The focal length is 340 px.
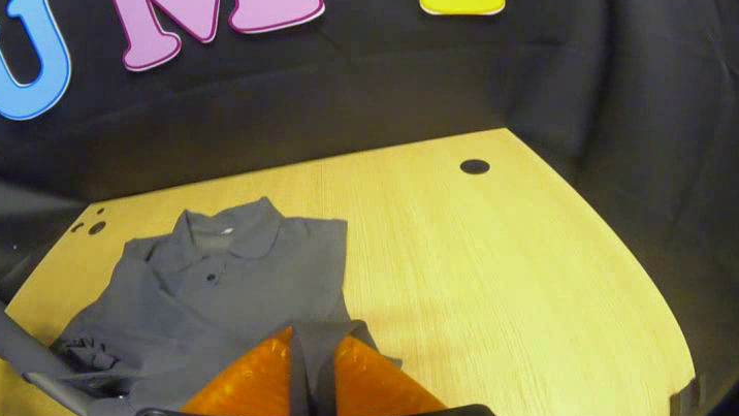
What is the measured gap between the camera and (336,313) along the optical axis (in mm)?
349

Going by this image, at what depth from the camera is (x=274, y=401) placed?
0.279 feet

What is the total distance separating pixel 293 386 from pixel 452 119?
66.4 centimetres

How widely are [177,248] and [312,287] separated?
27.1cm

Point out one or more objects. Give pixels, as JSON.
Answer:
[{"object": "folded sleeve cuff", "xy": [90, 351]}]

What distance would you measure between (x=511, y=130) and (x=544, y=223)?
0.351 metres

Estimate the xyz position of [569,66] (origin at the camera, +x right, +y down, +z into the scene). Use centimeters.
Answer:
(45.0, -32.3, 55.8)

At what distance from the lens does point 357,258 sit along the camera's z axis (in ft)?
1.472

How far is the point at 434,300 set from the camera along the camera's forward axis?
369mm

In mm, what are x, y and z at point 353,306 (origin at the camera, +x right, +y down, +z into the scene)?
(-15, 131, 377)

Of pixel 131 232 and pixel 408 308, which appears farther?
pixel 131 232

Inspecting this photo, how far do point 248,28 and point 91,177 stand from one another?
22.18 inches

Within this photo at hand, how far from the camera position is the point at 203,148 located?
608 mm

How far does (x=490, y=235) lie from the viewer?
445mm

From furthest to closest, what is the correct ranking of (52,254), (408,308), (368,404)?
1. (52,254)
2. (408,308)
3. (368,404)

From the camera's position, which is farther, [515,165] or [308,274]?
[515,165]

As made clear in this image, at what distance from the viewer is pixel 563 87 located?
592 millimetres

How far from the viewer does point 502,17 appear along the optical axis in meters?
0.479
